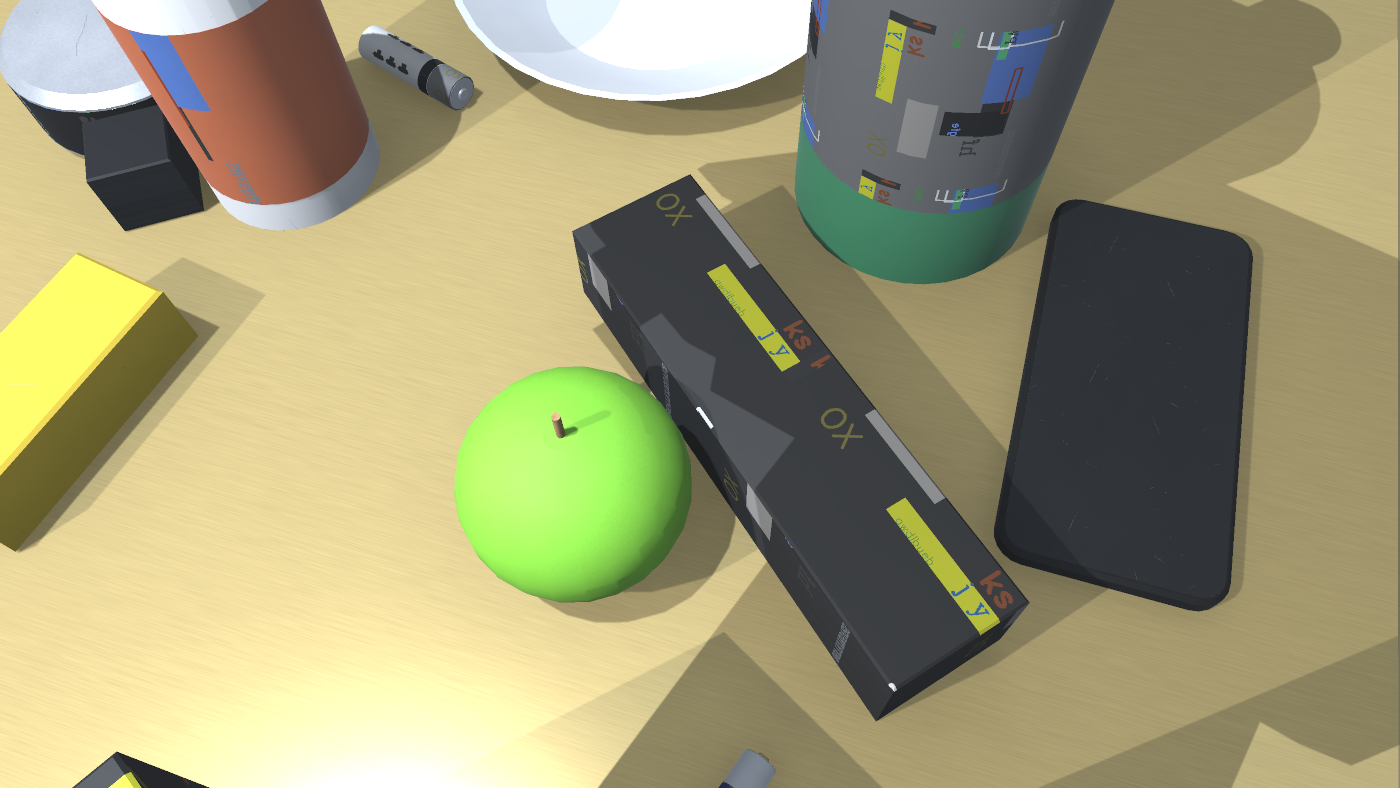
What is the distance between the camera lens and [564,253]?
391mm

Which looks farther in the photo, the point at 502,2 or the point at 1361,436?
the point at 502,2

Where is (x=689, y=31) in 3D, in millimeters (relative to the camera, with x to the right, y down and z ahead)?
(-4, -150, 440)

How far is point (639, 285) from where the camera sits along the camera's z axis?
13.34 inches

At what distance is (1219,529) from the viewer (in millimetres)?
326

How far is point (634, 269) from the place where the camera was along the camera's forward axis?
342mm

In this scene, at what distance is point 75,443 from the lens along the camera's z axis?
0.34m

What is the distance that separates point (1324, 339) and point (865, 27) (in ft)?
0.66

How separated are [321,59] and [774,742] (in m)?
0.26

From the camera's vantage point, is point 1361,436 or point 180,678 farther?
point 1361,436

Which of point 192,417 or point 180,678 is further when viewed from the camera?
point 192,417

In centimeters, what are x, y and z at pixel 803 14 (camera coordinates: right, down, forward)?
(4.2, -15.3, 43.0)

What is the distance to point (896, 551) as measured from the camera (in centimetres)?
29.4

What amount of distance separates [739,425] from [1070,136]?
19.9 cm

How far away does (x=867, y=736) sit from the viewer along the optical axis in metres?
0.31

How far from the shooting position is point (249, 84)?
33.8 centimetres

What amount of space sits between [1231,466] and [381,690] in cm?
27.1
